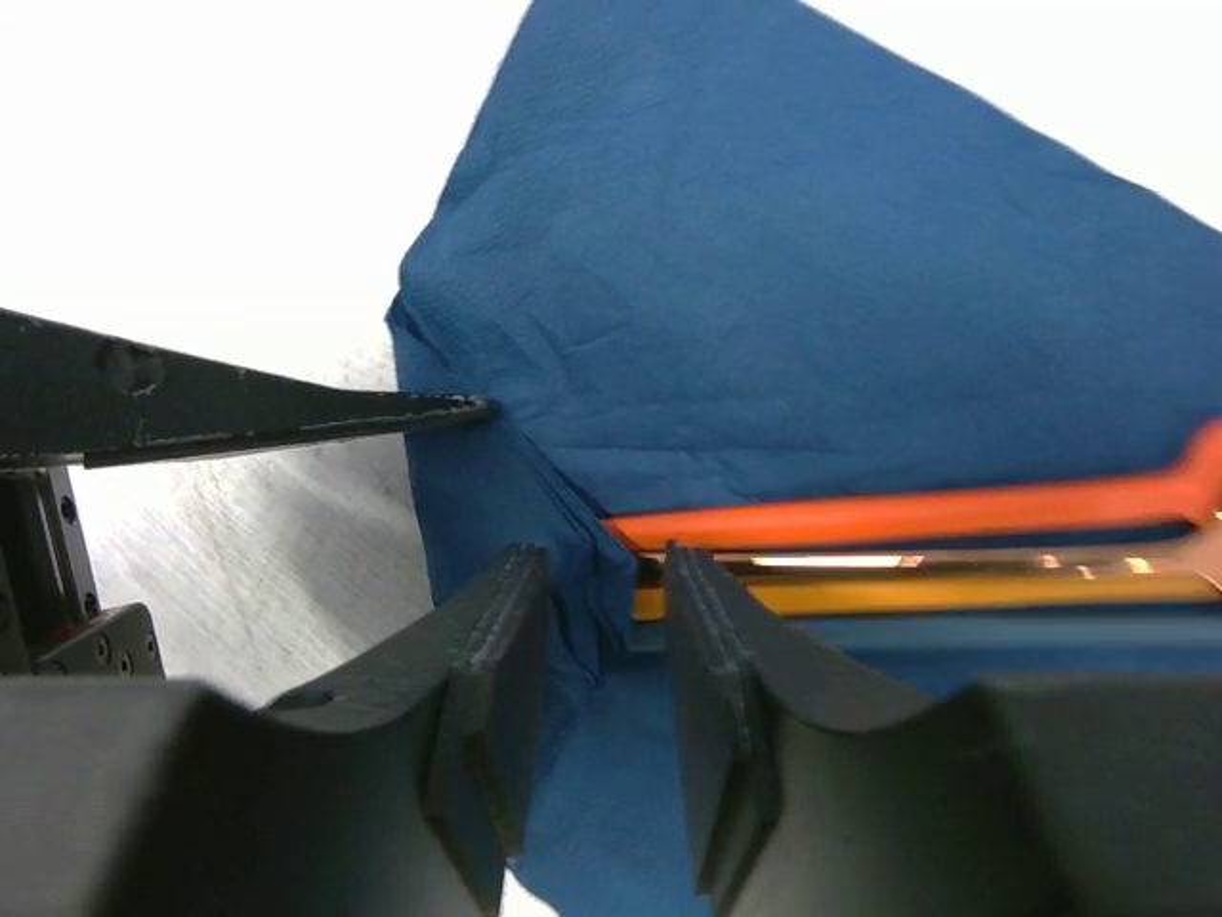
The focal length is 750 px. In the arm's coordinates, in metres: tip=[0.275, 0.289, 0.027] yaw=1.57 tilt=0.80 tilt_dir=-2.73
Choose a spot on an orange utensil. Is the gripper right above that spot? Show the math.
Orange utensil: at (1186, 491)
Going straight down, the gripper lands at: (623, 530)
Gap right in the picture ~ 0.102 m
Gap up in the picture ~ 0.016 m
Picture right, in the arm's axes = (cos(yaw), sin(yaw)) = (cos(1.57), sin(1.57)) = (0.001, 1.000)
Picture up, in the arm's axes = (-sin(yaw), cos(yaw)) = (-1.000, 0.001)
Move = gap right * picture right + gap up * picture up = 0.102 * (0.001, 1.000) + 0.016 * (-1.000, 0.001) = (-0.016, 0.102) m
Target = tip + move = (0.275, 0.289) + (-0.016, 0.102) = (0.259, 0.391) m
Length of the move = sqrt((-0.016)**2 + 0.102**2) = 0.103 m
Lined up (within 0.02 m)? 0.103 >= 0.02, so no
